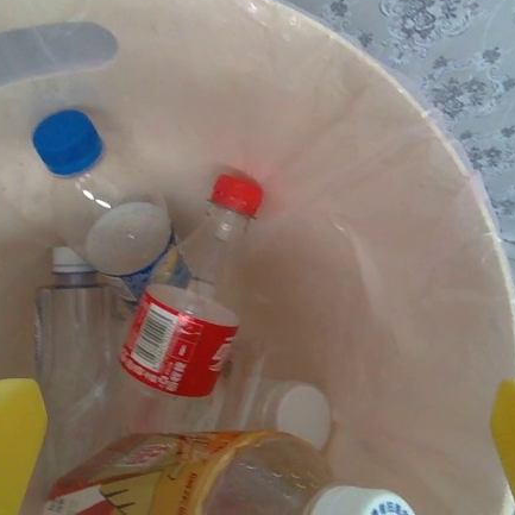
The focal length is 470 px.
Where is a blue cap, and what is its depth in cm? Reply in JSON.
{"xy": [68, 143], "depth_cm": 22.5}
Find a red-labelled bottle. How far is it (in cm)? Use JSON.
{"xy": [184, 327], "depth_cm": 25.2}
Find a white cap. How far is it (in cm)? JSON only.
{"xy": [330, 497], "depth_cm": 12.6}
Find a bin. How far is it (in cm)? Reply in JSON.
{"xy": [377, 270], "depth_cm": 21.8}
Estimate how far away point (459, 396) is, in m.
0.16
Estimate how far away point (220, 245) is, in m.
0.29
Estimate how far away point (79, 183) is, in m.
0.28
